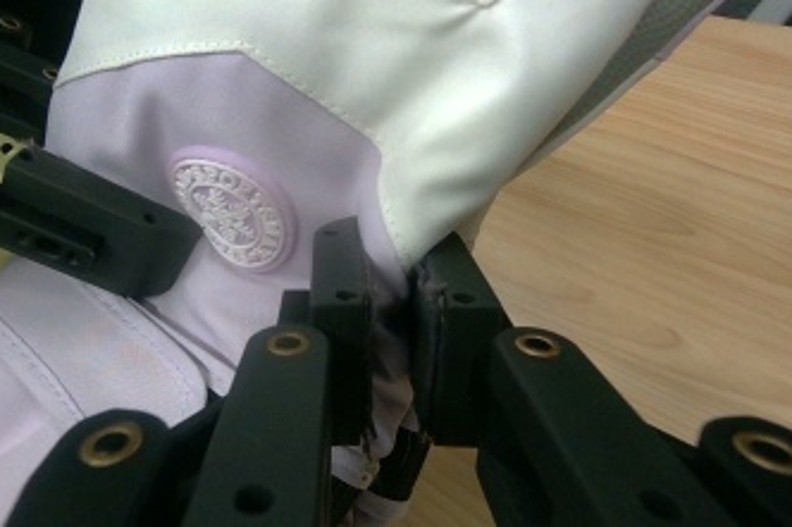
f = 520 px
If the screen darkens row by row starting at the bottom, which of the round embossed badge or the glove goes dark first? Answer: the round embossed badge
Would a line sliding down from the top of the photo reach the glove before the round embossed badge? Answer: yes
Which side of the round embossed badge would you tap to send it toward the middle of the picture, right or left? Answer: left
